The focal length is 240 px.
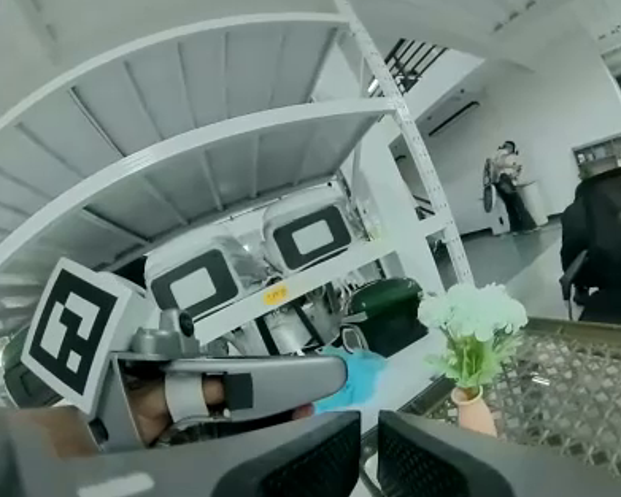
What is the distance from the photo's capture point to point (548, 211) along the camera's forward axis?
105.66 inches

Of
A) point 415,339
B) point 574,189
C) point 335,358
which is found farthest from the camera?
point 574,189

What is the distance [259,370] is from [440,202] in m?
0.780

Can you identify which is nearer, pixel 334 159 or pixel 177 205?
pixel 177 205

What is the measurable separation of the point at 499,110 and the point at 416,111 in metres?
1.412

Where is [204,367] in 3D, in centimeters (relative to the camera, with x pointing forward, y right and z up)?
(11.4, -5.7, -5.8)

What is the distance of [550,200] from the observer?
262.9cm

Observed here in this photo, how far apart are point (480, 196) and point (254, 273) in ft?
15.241

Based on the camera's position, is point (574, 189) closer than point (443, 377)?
No

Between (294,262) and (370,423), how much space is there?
52.9cm

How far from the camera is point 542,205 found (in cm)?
268.6

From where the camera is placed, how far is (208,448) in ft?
0.200

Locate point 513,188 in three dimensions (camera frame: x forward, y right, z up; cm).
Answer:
(305.0, 320.4, 116.0)

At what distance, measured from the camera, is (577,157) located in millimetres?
2078

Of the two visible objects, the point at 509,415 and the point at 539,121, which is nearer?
the point at 509,415

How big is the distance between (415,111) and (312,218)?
12.758 ft

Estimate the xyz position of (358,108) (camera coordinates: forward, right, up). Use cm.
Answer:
(70.2, 12.6, 43.4)

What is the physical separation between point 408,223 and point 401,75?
13.747ft

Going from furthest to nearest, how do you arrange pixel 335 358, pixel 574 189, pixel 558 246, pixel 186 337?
pixel 574 189 → pixel 558 246 → pixel 186 337 → pixel 335 358

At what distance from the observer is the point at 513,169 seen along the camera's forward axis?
3.061 meters

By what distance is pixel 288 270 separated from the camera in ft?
2.589

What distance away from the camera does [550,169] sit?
2524mm

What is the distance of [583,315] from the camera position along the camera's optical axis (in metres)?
0.531
